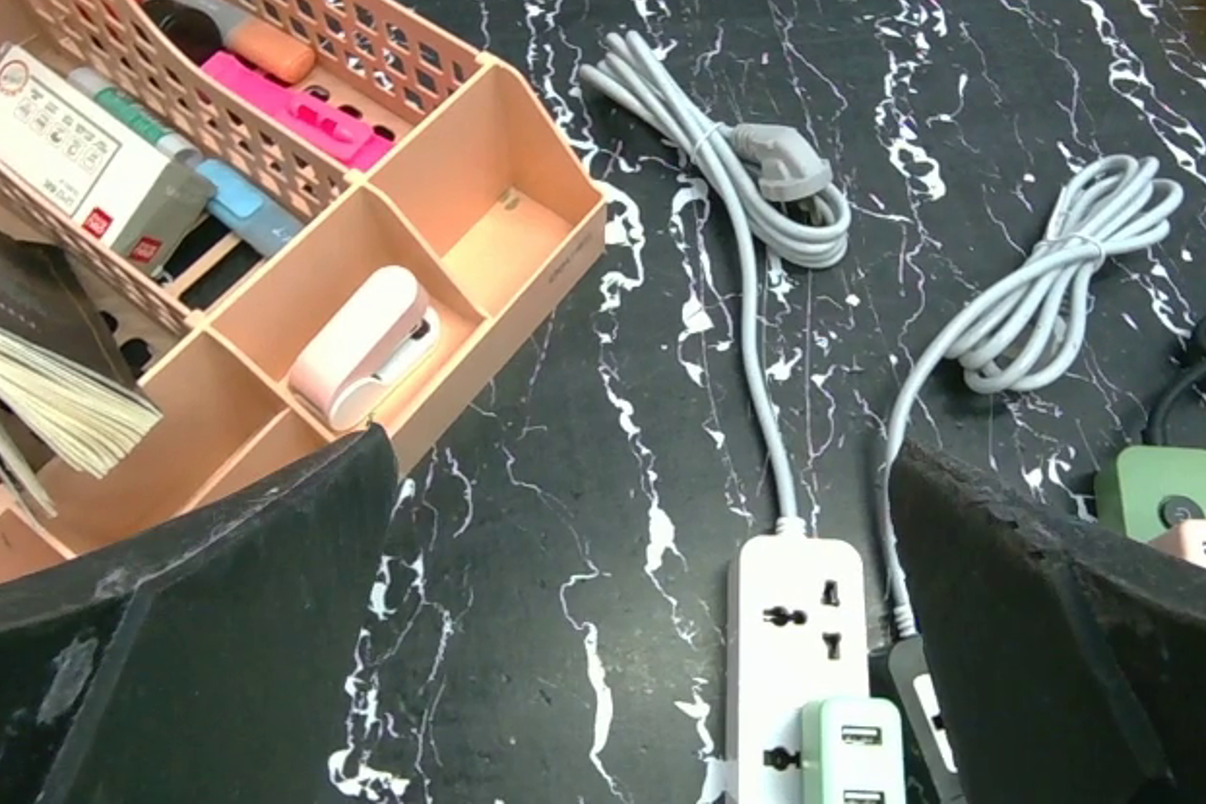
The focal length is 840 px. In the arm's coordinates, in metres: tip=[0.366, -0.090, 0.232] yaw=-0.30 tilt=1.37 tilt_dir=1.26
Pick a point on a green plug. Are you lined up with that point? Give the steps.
Green plug: pixel (1162, 485)
Spot straight below the gripper: (602, 642)
Offset right in the picture ~ 0.233 m
Offset up in the picture ~ 0.061 m
Picture right, in the arm's axes = (cos(yaw), sin(yaw)) = (cos(-0.30), sin(-0.30)) = (0.955, -0.296)
Picture up, in the arm's axes = (-sin(yaw), cos(yaw)) = (0.296, 0.955)
Move = offset right * picture right + offset up * picture up = 0.233 * (0.955, -0.296) + 0.061 * (0.296, 0.955) = (0.241, -0.011) m
New position = tip + move = (0.366, -0.090) + (0.241, -0.011) = (0.607, -0.101) m
Distance to move = sqrt(0.241**2 + (-0.011)**2) = 0.241 m
Lined up (within 0.02 m)? 0.241 >= 0.02, so no
